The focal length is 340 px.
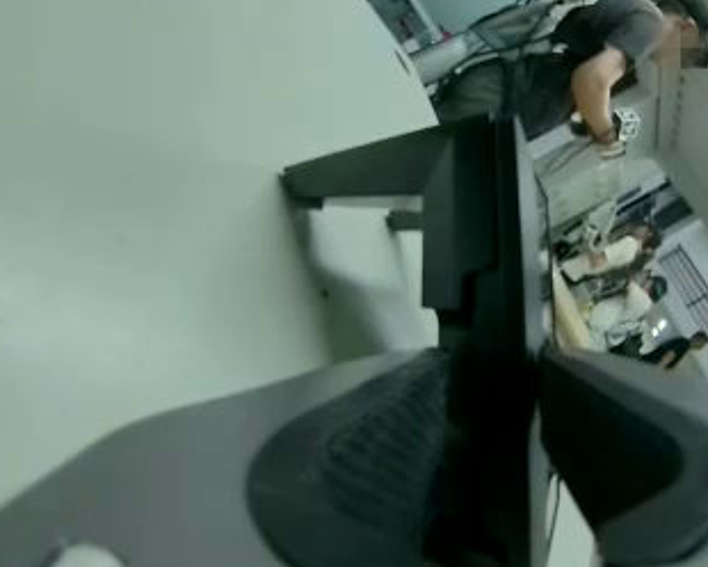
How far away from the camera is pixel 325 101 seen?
0.22 m

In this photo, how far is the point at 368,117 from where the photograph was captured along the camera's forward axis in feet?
0.92

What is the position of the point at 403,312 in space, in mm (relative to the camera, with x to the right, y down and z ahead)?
(26, 16, 197)

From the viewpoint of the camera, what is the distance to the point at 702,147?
2.12 metres

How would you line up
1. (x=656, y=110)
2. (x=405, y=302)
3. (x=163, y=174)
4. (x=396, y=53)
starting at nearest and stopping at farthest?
1. (x=163, y=174)
2. (x=405, y=302)
3. (x=396, y=53)
4. (x=656, y=110)

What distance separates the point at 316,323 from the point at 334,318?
11mm

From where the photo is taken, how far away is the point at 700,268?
401.8 cm

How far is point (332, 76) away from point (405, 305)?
18.6cm

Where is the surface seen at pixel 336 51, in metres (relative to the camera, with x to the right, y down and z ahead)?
(-0.029, -0.206, 0.277)

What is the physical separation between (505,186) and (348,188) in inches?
2.53

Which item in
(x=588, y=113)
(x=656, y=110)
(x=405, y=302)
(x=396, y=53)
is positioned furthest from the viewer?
(x=656, y=110)

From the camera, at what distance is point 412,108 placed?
42.8 cm

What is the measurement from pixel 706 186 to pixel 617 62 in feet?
12.30

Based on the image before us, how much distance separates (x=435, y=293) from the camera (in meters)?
0.11

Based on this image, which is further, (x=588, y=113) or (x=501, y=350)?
(x=588, y=113)

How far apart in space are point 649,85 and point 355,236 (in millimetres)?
3864

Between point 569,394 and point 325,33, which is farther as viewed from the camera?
point 325,33

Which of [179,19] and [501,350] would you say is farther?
[179,19]

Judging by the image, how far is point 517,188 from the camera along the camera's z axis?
0.302 feet

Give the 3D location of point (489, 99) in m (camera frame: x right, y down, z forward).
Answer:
(0.344, -0.488, 0.779)

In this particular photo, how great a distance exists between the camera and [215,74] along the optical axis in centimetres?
14.1

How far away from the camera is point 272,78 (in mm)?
179

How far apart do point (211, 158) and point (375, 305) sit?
10.0cm
